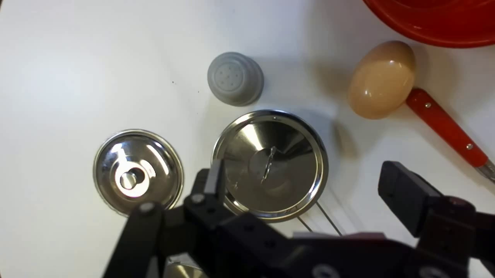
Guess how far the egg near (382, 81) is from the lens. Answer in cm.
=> 21.0cm.
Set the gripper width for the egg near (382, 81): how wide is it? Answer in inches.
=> 1.7in.
